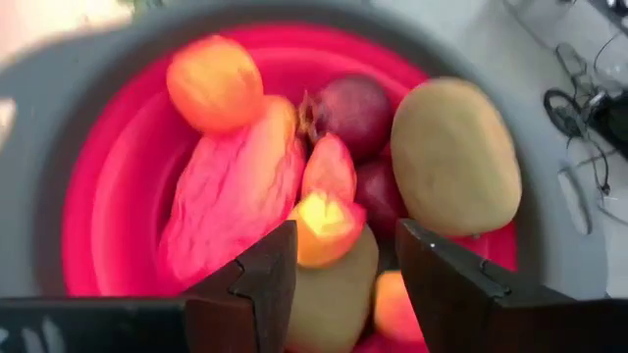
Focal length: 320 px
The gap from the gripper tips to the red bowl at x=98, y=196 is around 9.2 centimetres.
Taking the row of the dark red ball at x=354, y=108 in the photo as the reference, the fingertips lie below it.
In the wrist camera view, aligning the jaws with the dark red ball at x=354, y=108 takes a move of 0.8 centimetres to the right and 3.4 centimetres up.
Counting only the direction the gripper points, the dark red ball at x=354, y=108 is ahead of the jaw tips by 5.4 centimetres.
